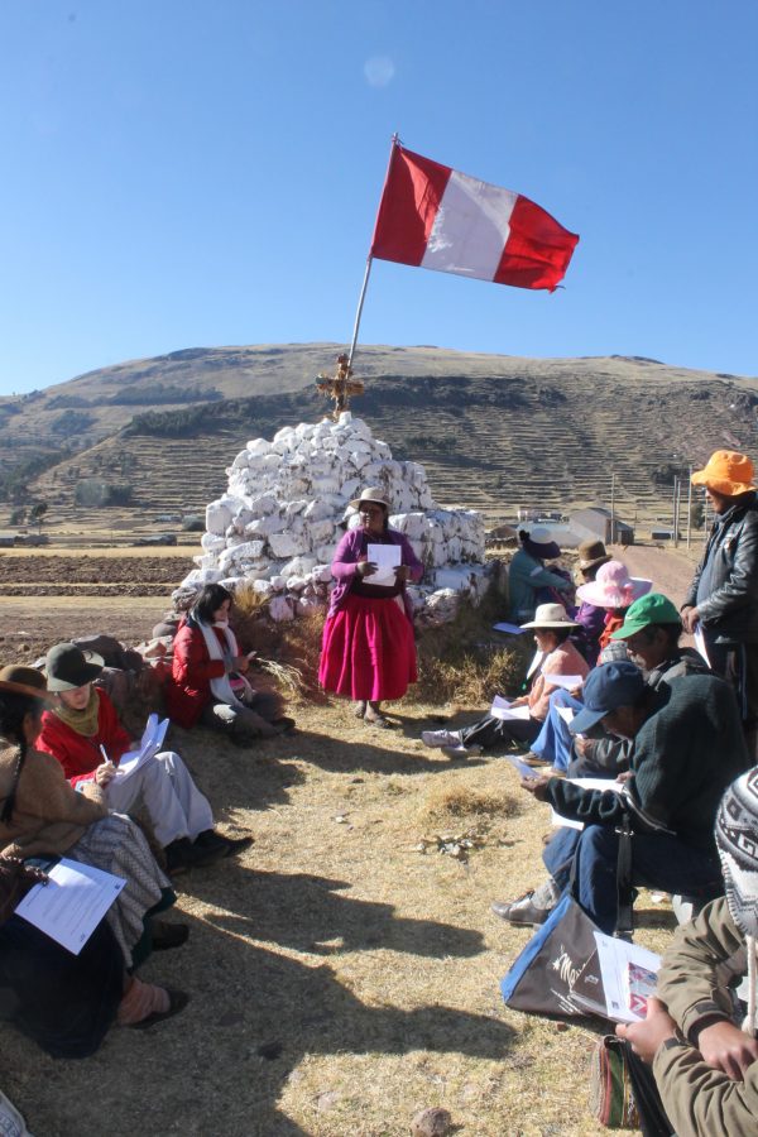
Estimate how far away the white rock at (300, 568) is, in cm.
778.5
